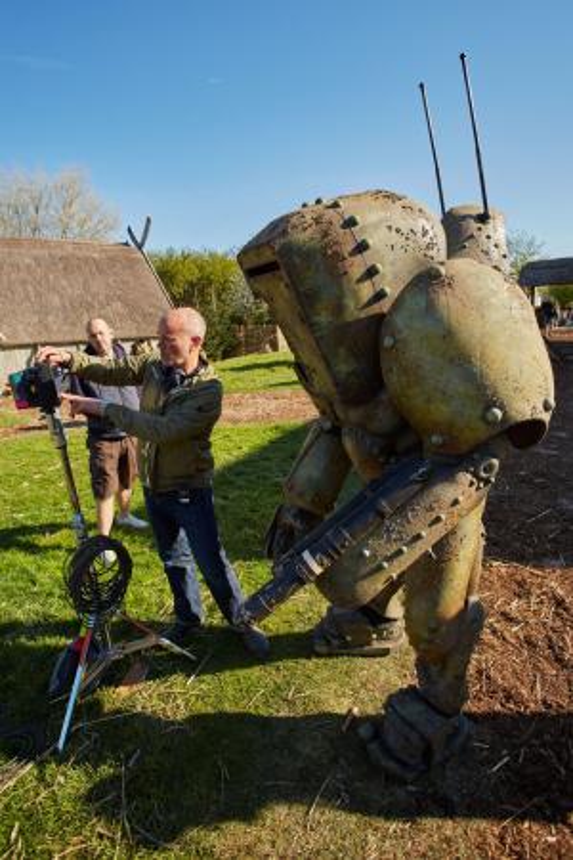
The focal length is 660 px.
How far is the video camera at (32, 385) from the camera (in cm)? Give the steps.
Edge pixels: (8, 383), (62, 383)
Real span ≈ 27.3 cm
Span in pixels = 62 - 8 = 54 px
Distance from the camera = focal length · real span / span in pixels = 660 · 27.3 / 54 = 333.7 cm
